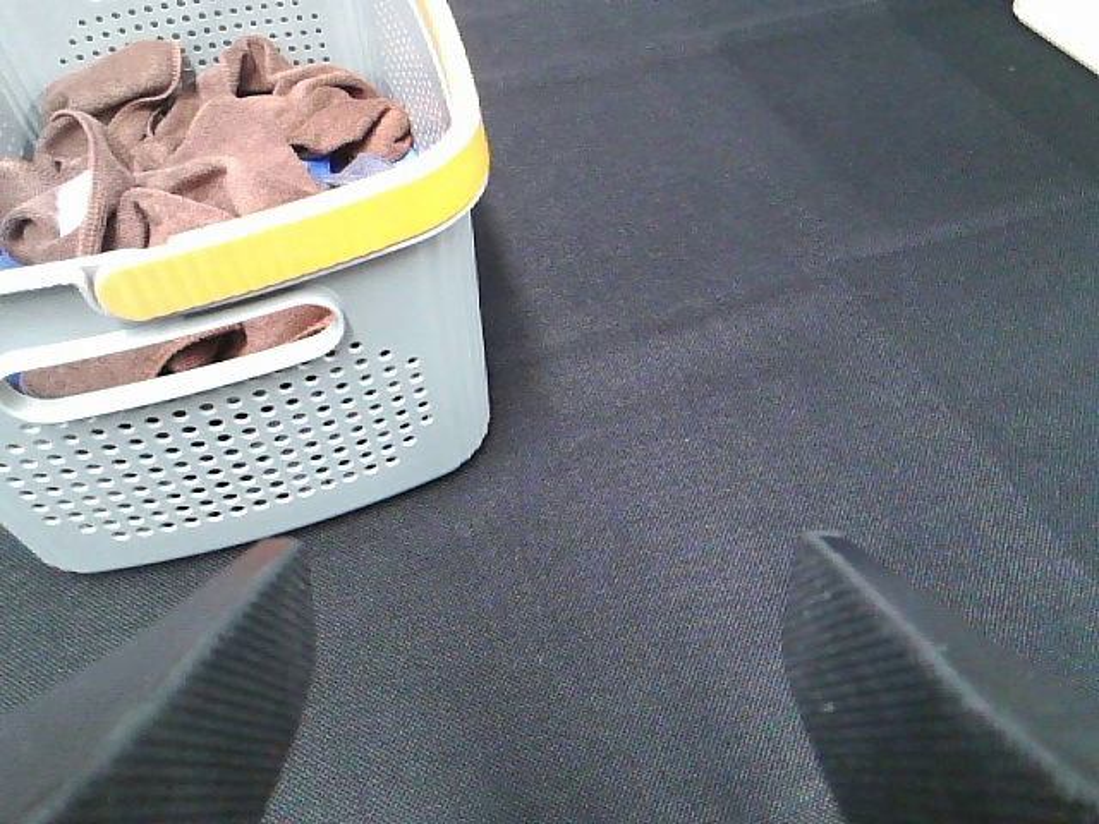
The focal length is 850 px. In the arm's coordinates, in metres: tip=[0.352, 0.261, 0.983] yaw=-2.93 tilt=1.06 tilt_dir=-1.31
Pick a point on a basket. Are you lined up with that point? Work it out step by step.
Basket: at (280, 438)
Spot straight below the gripper: below the picture
Gap right in the picture: about -0.124 m
Gap up in the picture: about 0.153 m
Picture right, in the arm's axes = (cos(yaw), sin(yaw)) = (cos(-2.93), sin(-2.93)) = (-0.978, -0.210)
Picture up, in the arm's axes = (-sin(yaw), cos(yaw)) = (0.210, -0.978)
Move = gap right * picture right + gap up * picture up = -0.124 * (-0.978, -0.210) + 0.153 * (0.210, -0.978) = (0.153, -0.124) m
New position = tip + move = (0.352, 0.261) + (0.153, -0.124) = (0.505, 0.137) m
Length of the move = sqrt(0.153^2 + (-0.124)^2) = 0.197 m
Lined up (within 0.02 m)? 0.197 >= 0.02, so no
